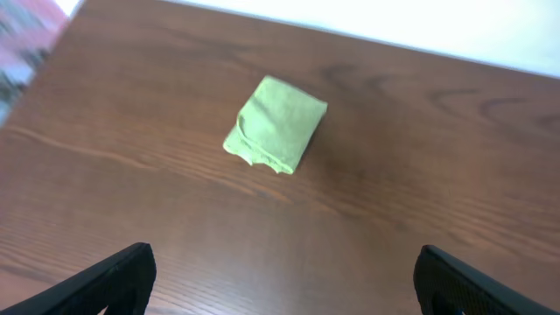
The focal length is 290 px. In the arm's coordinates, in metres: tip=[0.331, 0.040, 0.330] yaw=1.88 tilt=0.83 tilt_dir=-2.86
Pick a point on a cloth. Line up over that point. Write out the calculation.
Cloth: pixel (281, 114)
Going straight down, the gripper lands at: (273, 266)
Error right in the picture ≈ 0.008 m
Error up in the picture ≈ 0.226 m
Picture right, in the arm's axes = (cos(yaw), sin(yaw)) = (cos(1.88), sin(1.88)) = (-0.304, 0.953)
Picture up, in the arm's axes = (-sin(yaw), cos(yaw)) = (-0.953, -0.304)
Move = error right × picture right + error up × picture up = 0.008 × (-0.304, 0.953) + 0.226 × (-0.953, -0.304) = (-0.218, -0.061) m
Target = tip + move = (0.331, 0.040) + (-0.218, -0.061) = (0.113, -0.021) m
Distance to move = √((-0.218)² + (-0.061)²) = 0.226 m
Lined up before moving (within 0.02 m)? 0.226 ≥ 0.02, so no
